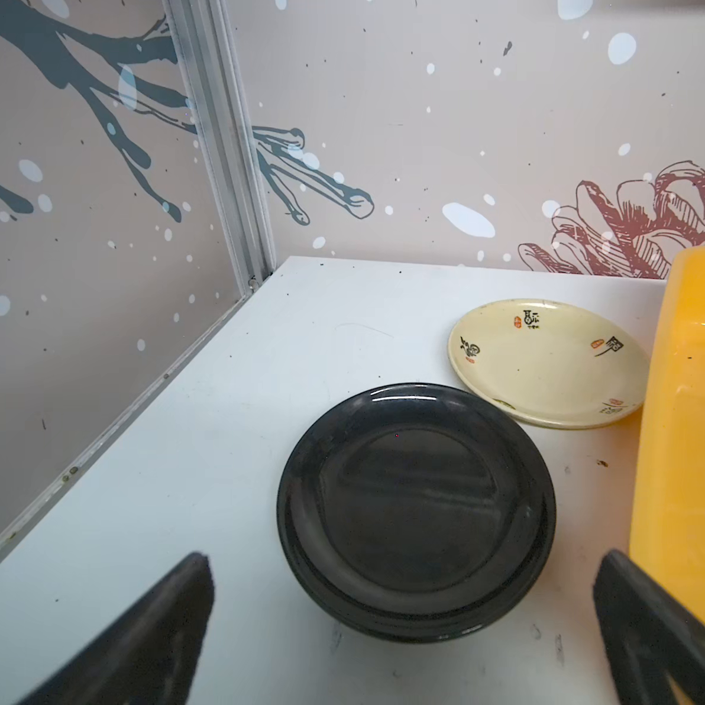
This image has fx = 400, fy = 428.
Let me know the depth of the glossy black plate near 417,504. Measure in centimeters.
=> 22.7
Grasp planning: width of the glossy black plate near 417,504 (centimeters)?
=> 14.5
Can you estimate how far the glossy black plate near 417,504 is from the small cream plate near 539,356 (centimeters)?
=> 16.6
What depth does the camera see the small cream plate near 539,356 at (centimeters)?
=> 33.1
